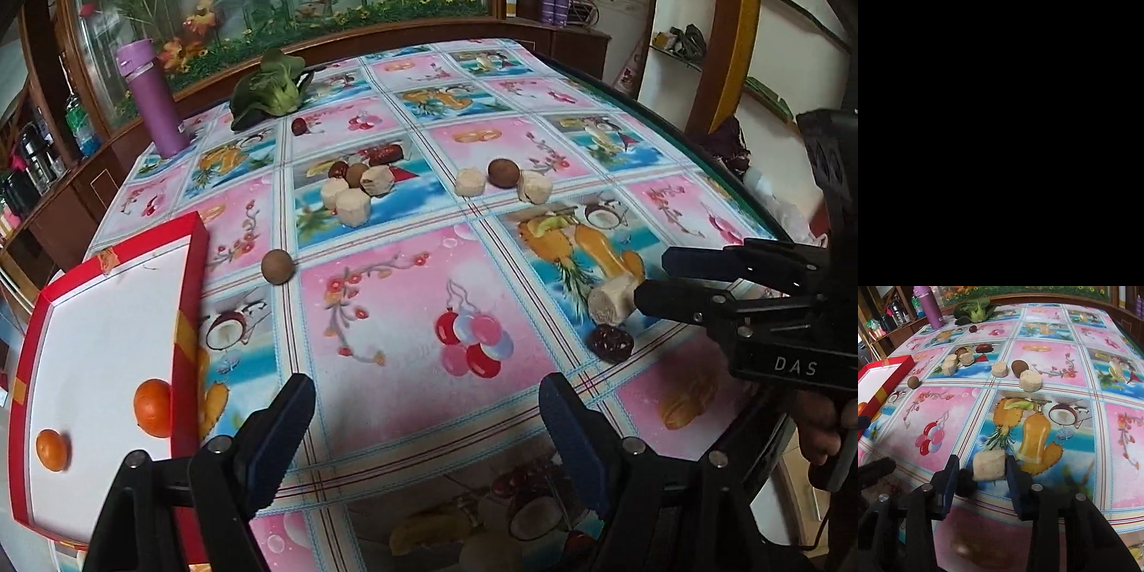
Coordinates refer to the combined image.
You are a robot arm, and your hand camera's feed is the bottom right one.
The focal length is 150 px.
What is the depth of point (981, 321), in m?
0.411
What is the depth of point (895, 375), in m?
0.274
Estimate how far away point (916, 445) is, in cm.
17.0
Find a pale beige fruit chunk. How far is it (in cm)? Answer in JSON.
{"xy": [989, 465], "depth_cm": 11.5}
